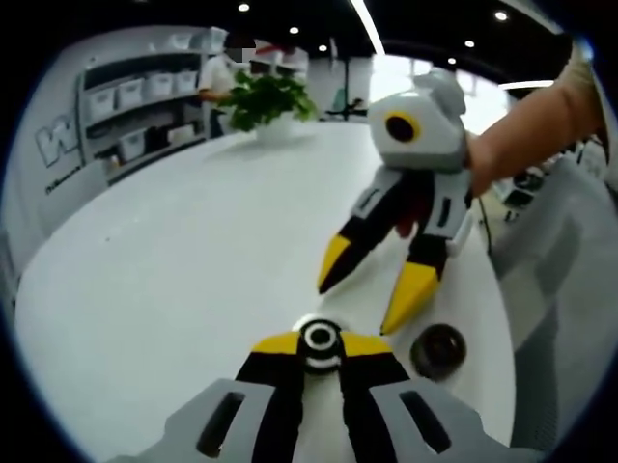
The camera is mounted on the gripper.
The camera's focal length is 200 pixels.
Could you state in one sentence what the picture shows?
The picture shows two grippers with yellow tips working over a white table in a room with shelves and a green plant.
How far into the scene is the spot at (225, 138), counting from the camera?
Around 98.6cm.
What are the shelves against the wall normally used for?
Shelves are normally used for storing and organising items.
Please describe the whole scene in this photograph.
A gripper with yellow-tipped fingers is holding a round black and white object above a white table, and a second, similar gripper is held by a person's hand on the right. A small dark round object rests on the table nearby. In the background there are a leafy green plant, shelves with containers, and people in a room with a dark ceiling and bright lights.
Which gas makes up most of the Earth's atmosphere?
Nitrogen.
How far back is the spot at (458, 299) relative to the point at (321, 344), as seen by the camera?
Around 4.4cm.
